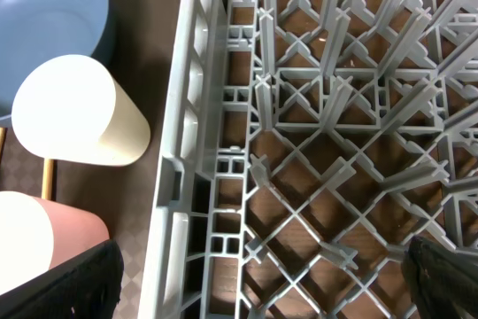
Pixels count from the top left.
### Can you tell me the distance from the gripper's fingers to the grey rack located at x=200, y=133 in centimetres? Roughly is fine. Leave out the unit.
14

